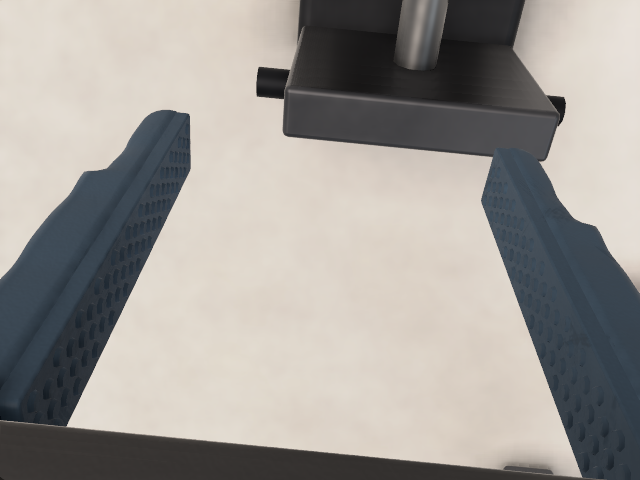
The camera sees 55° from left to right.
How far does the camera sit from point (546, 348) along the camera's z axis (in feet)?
0.38

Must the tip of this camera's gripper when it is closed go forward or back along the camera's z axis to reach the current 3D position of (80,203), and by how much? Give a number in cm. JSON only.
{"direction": "back", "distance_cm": 4.9}

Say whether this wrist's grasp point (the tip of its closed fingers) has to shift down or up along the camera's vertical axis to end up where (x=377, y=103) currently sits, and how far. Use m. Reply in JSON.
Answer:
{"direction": "up", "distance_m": 0.038}

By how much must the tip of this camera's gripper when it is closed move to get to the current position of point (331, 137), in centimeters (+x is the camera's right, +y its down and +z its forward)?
(0.0, -2.5, 11.5)

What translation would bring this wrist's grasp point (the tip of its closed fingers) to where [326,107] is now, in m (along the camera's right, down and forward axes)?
(-0.003, -0.037, 0.107)

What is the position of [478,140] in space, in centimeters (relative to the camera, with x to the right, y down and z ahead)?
(7.2, -4.5, 27.9)

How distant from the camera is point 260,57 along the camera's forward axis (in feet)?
1.30

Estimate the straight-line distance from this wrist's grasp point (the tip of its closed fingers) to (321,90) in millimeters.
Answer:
113

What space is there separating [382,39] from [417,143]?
0.09 metres

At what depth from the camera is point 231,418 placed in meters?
0.59

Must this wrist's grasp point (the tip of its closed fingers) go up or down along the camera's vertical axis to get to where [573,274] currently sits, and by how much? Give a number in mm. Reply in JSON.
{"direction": "down", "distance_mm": 29}

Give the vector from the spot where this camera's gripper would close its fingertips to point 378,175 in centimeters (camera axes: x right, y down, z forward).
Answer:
(3.7, -2.4, 27.2)

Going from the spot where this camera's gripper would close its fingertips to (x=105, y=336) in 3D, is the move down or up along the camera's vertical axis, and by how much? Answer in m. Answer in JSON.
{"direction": "down", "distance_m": 0.040}

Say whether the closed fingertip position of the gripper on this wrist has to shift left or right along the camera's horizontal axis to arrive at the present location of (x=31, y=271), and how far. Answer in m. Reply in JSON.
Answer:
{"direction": "left", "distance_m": 0.052}

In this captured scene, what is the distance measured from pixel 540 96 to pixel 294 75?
0.379 feet

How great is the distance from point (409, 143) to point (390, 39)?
9.5 centimetres

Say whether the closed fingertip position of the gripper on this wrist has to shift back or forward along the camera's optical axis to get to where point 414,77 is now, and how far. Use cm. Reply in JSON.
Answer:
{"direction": "forward", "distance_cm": 12.8}

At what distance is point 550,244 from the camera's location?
0.12 m

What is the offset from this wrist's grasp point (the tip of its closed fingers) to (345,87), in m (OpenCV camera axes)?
(0.006, -0.046, 0.108)

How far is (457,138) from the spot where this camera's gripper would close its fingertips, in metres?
0.13
